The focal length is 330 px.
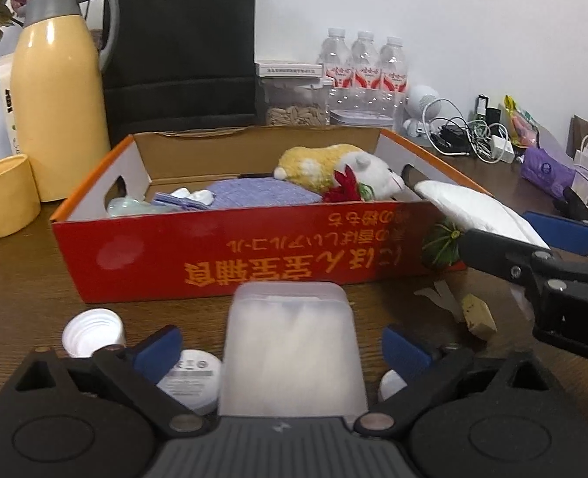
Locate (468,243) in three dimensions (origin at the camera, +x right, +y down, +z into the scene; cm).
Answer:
(8.4, 0.2, 14.2)

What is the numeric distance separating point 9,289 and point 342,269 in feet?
0.960

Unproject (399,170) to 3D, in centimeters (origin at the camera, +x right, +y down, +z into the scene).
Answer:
(12.7, -8.2, 37.4)

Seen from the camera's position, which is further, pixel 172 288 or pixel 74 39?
pixel 74 39

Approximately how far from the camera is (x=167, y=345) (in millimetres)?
119

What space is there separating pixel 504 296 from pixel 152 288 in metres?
0.281

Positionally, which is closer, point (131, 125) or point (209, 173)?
point (209, 173)

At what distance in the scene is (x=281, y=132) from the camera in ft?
1.293

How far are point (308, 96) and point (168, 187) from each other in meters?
0.272

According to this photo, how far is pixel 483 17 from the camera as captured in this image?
0.568m

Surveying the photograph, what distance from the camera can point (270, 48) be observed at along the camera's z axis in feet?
1.836

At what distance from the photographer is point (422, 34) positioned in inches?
22.97

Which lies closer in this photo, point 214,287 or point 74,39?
point 214,287

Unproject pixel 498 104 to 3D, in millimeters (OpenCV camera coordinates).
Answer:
(552, -365, 699)

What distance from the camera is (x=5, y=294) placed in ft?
0.661

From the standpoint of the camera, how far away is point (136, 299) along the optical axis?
210 millimetres

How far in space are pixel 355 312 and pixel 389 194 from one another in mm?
133

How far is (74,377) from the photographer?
0.074 meters

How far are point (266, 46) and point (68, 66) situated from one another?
383 millimetres

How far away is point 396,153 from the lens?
0.379m

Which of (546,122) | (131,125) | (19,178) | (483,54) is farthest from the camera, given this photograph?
(546,122)

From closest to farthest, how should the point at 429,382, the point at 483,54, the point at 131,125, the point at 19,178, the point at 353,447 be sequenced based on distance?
the point at 353,447, the point at 429,382, the point at 19,178, the point at 131,125, the point at 483,54

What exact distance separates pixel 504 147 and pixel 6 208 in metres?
0.920
